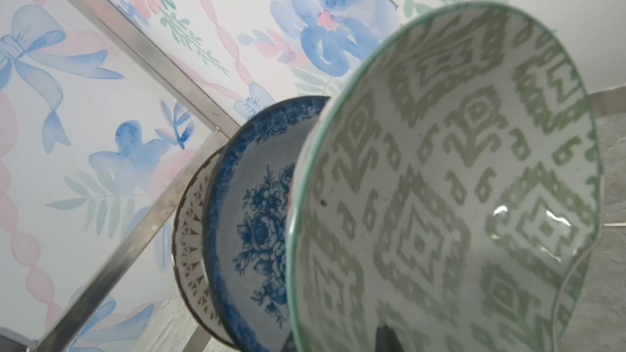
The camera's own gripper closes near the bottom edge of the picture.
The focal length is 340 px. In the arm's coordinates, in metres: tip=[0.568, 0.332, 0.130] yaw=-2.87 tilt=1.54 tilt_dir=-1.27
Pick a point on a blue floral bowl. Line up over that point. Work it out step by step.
Blue floral bowl: pixel (249, 227)
Spot straight below the gripper: below the picture
Error right in the picture ≈ -0.046 m
Error up in the picture ≈ 0.064 m
Picture right, in the arm's axes = (cos(yaw), sin(yaw)) = (cos(-2.87), sin(-2.87)) = (-0.963, -0.268)
Picture up, in the arm's axes = (-sin(yaw), cos(yaw)) = (0.268, -0.963)
Move = error right · picture right + error up · picture up = -0.046 · (-0.963, -0.268) + 0.064 · (0.268, -0.963) = (0.061, -0.049) m
Goal = tip + move = (0.568, 0.332) + (0.061, -0.049) = (0.629, 0.283) m
Length of the move = √(0.061² + (-0.049)²) = 0.078 m
Lined up before the move (within 0.02 m)? 0.078 ≥ 0.02, so no
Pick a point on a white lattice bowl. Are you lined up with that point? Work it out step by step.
White lattice bowl: pixel (190, 250)
Spot straight below the gripper: below the picture
Error right in the picture ≈ -0.081 m
Error up in the picture ≈ 0.065 m
Picture right, in the arm's axes = (cos(yaw), sin(yaw)) = (cos(-2.87), sin(-2.87)) = (-0.963, -0.268)
Picture up, in the arm's axes = (-sin(yaw), cos(yaw)) = (0.268, -0.963)
Move = error right · picture right + error up · picture up = -0.081 · (-0.963, -0.268) + 0.065 · (0.268, -0.963) = (0.095, -0.041) m
Goal = tip + move = (0.568, 0.332) + (0.095, -0.041) = (0.663, 0.291) m
Length of the move = √(0.095² + (-0.041)²) = 0.103 m
Lined up (within 0.02 m)? 0.103 ≥ 0.02, so no
